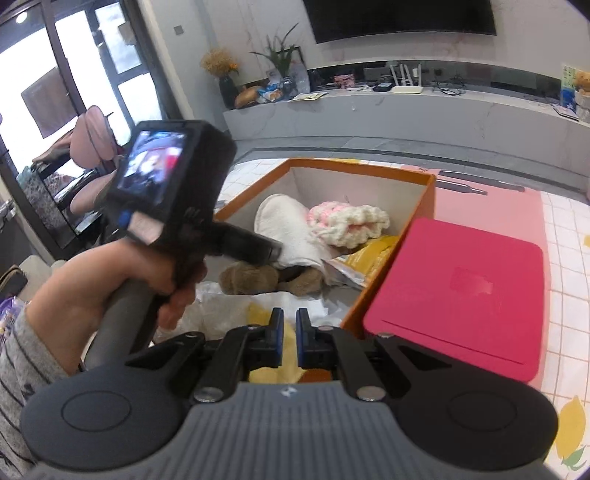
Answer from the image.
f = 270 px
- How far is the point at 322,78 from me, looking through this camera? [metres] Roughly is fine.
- 1.82 m
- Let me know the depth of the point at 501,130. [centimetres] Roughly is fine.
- 108 cm
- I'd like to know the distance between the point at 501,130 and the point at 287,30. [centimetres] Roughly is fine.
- 163 cm
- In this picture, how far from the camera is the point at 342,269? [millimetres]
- 259 mm
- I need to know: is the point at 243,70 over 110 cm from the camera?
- yes
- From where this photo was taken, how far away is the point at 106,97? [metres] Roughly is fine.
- 1.94 m
